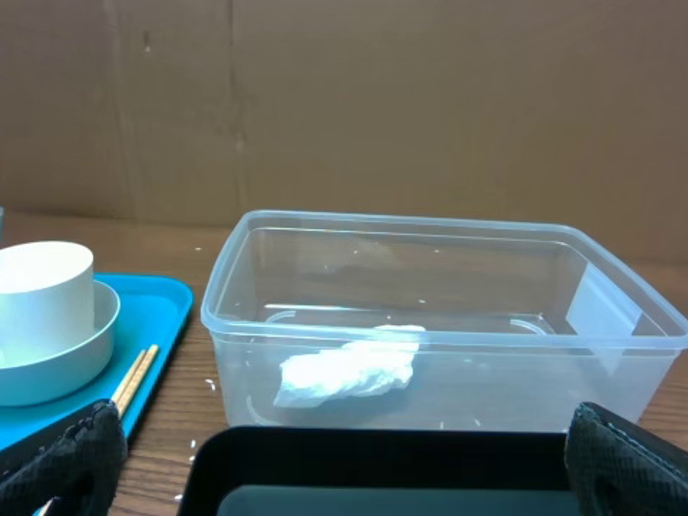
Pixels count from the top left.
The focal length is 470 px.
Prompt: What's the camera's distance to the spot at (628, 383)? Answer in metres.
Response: About 0.30 metres.

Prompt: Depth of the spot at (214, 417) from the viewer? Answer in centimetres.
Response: Around 33 centimetres.

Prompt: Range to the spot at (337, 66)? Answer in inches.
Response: Its depth is about 21 inches.

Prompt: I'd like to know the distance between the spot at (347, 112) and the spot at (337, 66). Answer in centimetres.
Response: Estimated: 5 centimetres.

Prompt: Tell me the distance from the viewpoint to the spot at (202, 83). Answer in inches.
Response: About 22 inches from the camera.

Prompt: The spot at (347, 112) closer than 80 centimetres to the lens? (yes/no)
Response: yes

